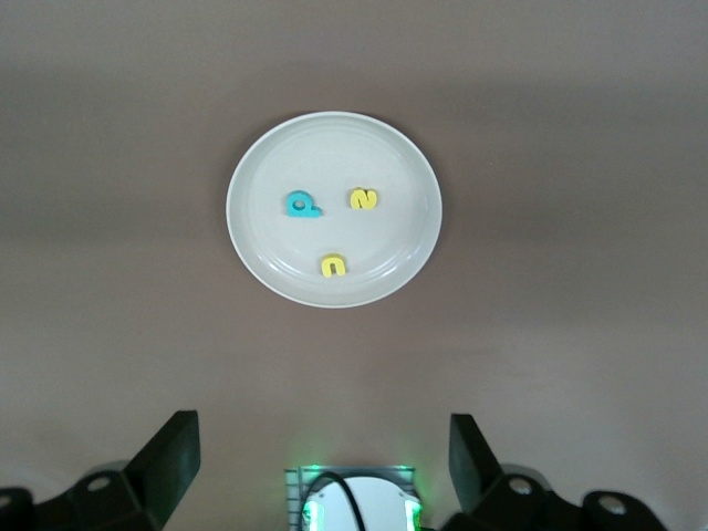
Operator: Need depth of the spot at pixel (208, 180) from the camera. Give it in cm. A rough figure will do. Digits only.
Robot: 40
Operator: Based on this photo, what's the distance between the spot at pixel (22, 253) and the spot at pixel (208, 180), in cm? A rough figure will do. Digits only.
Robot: 21
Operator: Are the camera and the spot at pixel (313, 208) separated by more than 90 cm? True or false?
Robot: false
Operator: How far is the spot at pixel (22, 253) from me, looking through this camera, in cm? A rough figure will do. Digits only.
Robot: 43
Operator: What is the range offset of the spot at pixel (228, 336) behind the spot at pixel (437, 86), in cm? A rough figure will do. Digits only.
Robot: 13
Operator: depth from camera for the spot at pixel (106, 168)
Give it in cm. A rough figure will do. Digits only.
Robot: 39
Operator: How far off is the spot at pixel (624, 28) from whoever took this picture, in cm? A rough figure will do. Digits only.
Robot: 34
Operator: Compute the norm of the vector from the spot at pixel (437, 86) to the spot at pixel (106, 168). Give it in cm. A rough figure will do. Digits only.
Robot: 30
